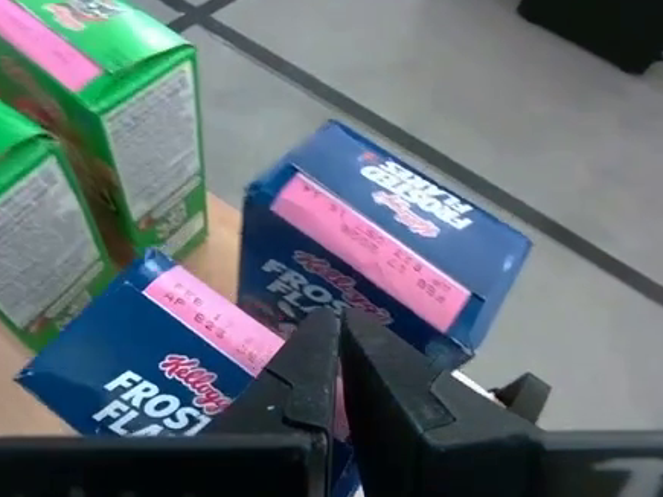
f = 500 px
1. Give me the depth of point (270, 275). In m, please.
around 0.156 metres
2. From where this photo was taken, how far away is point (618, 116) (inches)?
around 78.6 inches
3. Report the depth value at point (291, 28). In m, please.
around 1.979 metres
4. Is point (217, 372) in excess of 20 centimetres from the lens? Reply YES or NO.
NO
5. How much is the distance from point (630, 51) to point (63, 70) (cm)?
around 240.7 centimetres
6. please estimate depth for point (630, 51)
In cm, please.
around 204.9 centimetres
